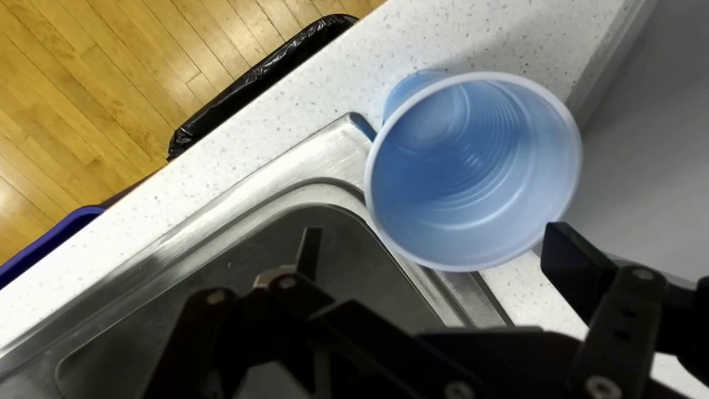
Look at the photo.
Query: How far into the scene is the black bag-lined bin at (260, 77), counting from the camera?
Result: ~0.606m.
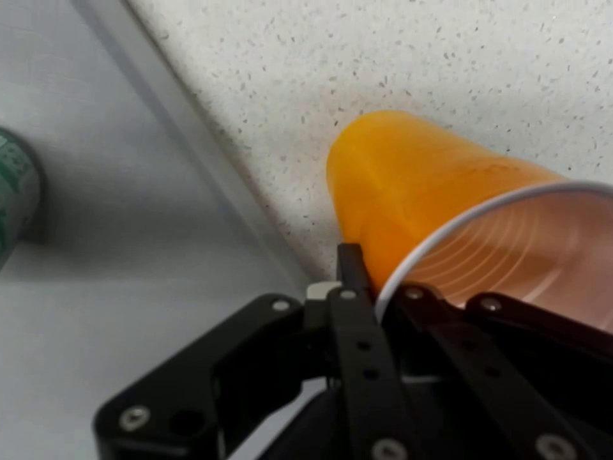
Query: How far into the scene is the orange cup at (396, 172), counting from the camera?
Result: ~0.165m.
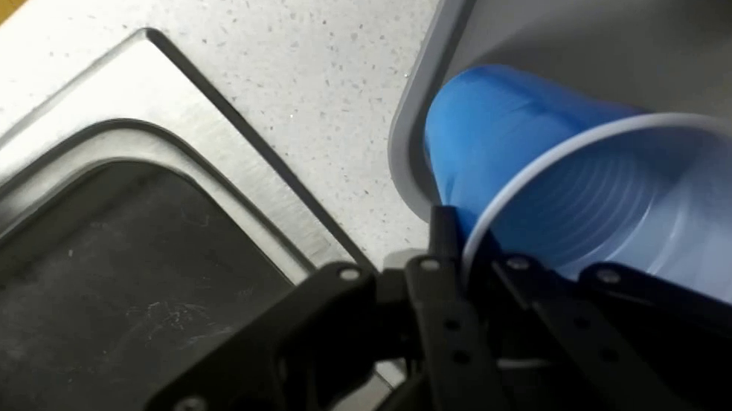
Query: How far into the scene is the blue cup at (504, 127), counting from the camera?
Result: ~0.164m.
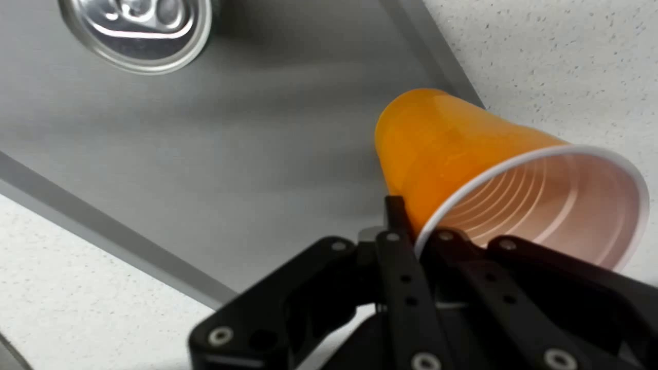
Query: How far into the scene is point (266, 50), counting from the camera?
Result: ~0.253m.
